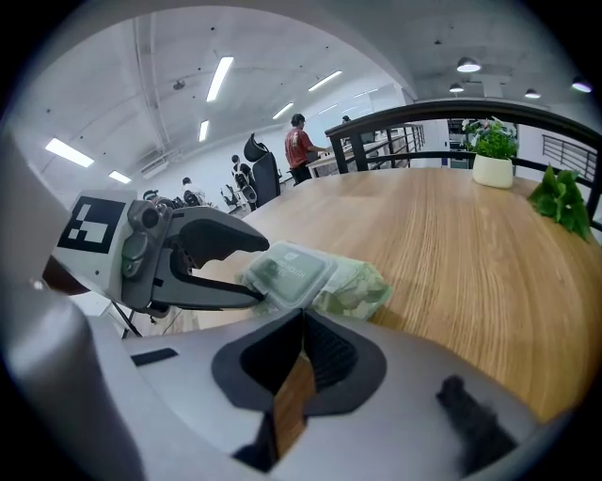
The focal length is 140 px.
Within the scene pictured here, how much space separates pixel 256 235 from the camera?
154mm

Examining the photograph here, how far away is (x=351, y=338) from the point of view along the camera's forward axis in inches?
2.31

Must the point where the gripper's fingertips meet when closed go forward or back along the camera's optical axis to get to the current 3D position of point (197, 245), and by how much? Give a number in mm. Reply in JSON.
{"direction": "forward", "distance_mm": 36}

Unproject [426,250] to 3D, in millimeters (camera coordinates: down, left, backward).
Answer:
(15, -177, -168)

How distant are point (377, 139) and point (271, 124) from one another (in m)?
4.55

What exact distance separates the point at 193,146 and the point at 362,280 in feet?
21.19

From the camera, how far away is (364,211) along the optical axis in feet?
1.03

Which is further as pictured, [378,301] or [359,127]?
[359,127]

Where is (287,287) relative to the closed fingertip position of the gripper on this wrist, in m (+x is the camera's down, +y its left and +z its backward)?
(-0.010, 0.008, -0.018)

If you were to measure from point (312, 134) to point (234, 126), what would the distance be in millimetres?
3049

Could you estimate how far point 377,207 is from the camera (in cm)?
31.1

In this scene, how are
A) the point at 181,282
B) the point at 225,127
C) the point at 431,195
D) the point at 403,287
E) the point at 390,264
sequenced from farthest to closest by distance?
the point at 225,127
the point at 431,195
the point at 390,264
the point at 403,287
the point at 181,282

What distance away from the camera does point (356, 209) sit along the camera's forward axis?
13.17 inches

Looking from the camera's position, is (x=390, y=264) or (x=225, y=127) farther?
(x=225, y=127)

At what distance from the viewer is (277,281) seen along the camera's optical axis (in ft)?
0.44

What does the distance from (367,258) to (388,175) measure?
44.3cm

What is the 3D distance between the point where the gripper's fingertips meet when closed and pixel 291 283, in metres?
0.03

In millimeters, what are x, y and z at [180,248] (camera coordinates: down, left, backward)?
(9, 136, -127)

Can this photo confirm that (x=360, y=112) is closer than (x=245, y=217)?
No

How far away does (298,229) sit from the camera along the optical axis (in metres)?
0.36

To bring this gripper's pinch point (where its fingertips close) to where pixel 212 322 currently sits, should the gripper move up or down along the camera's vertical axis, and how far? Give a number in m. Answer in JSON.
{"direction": "down", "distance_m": 0.089}

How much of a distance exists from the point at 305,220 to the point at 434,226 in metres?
0.30

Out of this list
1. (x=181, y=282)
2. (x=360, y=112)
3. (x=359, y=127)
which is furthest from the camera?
(x=360, y=112)

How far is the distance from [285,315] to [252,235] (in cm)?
9.3

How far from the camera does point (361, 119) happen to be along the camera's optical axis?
0.58 metres

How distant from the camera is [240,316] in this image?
195 mm

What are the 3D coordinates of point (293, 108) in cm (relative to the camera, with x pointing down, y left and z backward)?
(-532.3, 44.4, -450.6)
